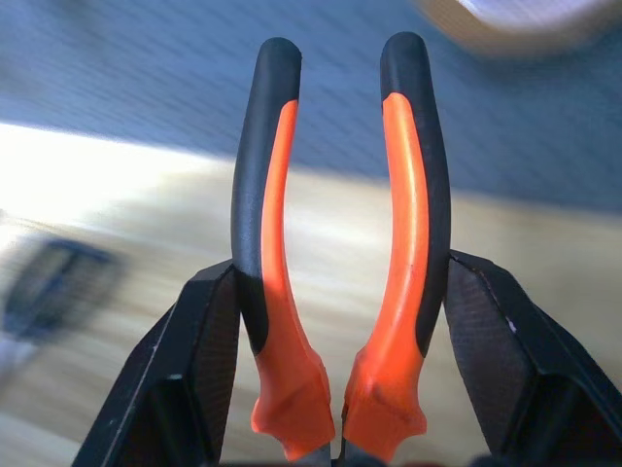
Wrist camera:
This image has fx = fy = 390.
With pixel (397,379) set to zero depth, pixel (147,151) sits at 288 mm.
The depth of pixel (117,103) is 333 mm.
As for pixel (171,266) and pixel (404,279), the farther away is pixel (171,266).
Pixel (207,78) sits 277 mm from the camera.
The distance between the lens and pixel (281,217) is 94 mm.
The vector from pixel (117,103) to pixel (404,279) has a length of 333 mm.
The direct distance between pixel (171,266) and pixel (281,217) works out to 220 mm.
